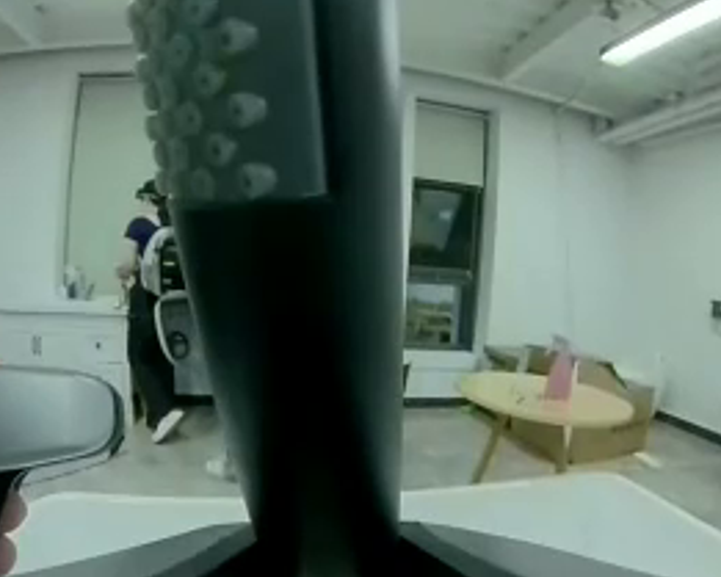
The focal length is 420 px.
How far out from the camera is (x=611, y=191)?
11.321 feet

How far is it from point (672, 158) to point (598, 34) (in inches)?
53.08

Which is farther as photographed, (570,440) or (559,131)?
(559,131)

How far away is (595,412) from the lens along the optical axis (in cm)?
109.2

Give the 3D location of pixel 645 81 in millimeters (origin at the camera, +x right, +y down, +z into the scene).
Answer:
(2285, -1696, 2858)

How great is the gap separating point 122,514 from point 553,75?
3.837m

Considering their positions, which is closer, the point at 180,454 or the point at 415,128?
the point at 180,454

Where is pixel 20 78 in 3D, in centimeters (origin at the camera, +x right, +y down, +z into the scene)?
(-252.1, -162.2, 245.4)

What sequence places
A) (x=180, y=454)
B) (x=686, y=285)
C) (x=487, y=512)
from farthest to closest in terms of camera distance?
(x=686, y=285), (x=180, y=454), (x=487, y=512)

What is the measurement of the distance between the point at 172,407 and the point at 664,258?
12.760ft

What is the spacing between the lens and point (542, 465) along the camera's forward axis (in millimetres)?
2228

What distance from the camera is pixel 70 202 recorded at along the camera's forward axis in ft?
8.697

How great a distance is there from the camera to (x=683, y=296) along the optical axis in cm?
289.6

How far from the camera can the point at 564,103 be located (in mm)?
3163

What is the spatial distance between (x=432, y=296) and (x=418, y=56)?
72.77 inches

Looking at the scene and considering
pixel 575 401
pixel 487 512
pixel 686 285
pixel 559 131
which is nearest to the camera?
pixel 487 512

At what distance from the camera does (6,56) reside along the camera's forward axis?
7.919ft

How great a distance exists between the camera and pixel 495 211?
3.239m

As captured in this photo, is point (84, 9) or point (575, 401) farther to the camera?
point (84, 9)

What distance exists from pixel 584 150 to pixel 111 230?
3892mm

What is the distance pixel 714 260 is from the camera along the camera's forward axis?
265.3 cm

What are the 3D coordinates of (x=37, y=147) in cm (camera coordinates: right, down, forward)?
(-232.2, -105.8, 251.5)

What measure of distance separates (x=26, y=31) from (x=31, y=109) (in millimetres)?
579
